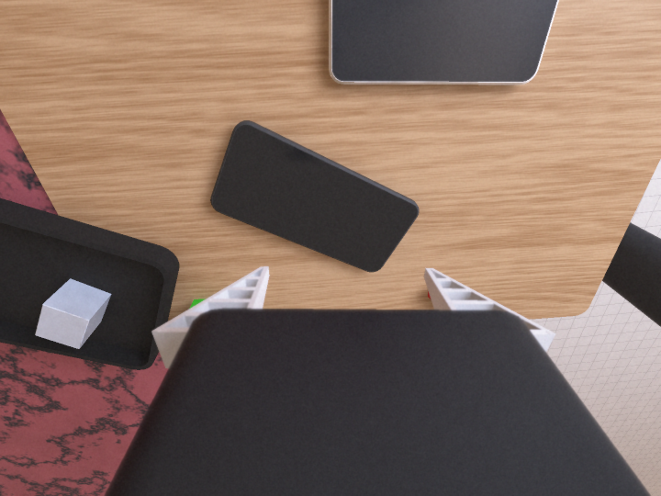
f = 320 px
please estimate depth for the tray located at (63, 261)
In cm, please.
Around 28.1 cm
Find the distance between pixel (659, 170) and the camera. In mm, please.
Around 987 mm
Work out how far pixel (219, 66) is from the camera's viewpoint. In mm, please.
Around 213 mm
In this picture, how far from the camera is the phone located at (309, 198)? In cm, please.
Around 25.5 cm
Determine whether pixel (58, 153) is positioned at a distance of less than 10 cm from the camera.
No
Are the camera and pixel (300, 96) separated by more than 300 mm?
No
